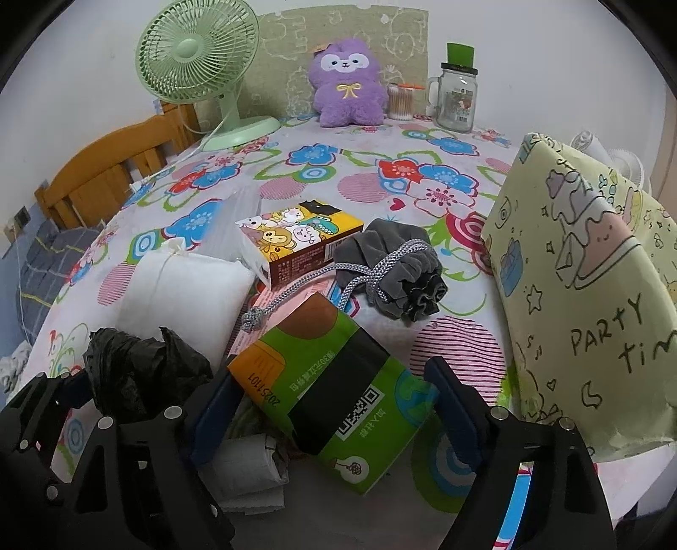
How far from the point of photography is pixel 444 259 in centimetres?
17.5

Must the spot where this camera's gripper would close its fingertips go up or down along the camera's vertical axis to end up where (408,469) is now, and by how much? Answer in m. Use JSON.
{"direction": "down", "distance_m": 0.044}

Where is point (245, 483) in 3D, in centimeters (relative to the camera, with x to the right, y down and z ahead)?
(-3.7, 7.8, 8.0)

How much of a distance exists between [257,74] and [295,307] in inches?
23.50

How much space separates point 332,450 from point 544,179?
0.148 m

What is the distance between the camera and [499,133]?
42.5cm

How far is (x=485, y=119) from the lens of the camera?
471 millimetres

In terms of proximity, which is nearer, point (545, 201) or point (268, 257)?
point (545, 201)

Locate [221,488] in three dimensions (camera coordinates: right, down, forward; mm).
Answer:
(-48, 83, 78)

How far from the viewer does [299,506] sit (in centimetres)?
8.5

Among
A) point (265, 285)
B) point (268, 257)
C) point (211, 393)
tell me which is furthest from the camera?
point (265, 285)

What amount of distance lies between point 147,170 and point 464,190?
78.6cm

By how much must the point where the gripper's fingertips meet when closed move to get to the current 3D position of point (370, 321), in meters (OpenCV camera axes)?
(0.018, -0.019, 0.018)

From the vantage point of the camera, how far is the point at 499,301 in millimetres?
148

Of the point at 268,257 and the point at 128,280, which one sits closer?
the point at 268,257

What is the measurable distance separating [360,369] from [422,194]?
0.648ft

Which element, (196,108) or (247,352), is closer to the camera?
(247,352)

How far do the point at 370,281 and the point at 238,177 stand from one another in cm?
25.3

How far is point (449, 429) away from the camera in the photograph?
0.080 metres

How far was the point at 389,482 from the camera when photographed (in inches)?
3.57

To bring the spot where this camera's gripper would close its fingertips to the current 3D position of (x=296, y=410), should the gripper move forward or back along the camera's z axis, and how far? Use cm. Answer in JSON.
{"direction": "back", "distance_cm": 4.2}

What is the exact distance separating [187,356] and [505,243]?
186mm

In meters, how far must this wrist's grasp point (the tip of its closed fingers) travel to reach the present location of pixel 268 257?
0.065

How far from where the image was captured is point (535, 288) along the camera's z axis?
10.0 cm

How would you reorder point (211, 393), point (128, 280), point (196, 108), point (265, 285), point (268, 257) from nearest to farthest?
point (211, 393) < point (268, 257) < point (265, 285) < point (128, 280) < point (196, 108)

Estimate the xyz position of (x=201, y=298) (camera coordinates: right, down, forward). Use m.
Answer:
(-0.077, 0.005, 0.134)

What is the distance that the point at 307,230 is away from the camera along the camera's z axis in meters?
0.154
